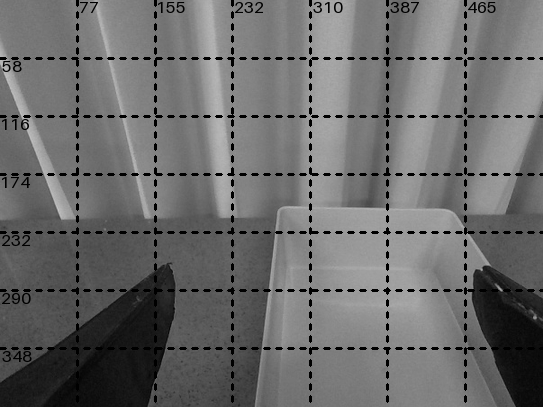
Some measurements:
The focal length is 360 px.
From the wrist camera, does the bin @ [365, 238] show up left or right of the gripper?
right
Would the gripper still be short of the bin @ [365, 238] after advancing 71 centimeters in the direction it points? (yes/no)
no
